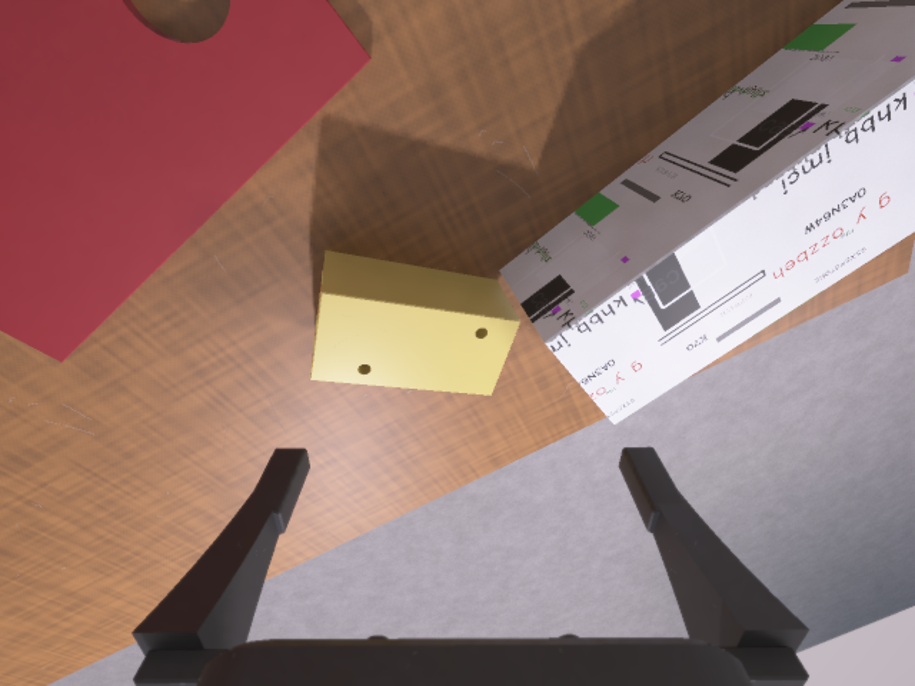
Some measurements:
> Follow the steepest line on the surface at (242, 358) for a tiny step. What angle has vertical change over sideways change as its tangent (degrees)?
approx. 0°
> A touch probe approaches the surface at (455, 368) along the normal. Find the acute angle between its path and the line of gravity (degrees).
approx. 0°
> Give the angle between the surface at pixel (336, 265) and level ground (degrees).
approx. 90°
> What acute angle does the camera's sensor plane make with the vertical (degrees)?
approx. 54°
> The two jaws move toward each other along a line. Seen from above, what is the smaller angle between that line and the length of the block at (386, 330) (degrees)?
approx. 16°
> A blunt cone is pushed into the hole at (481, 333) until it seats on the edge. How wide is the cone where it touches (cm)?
approx. 0.6 centimetres
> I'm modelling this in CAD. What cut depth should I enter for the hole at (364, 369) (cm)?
approx. 0.6 centimetres
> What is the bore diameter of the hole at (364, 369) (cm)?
approx. 0.6 centimetres
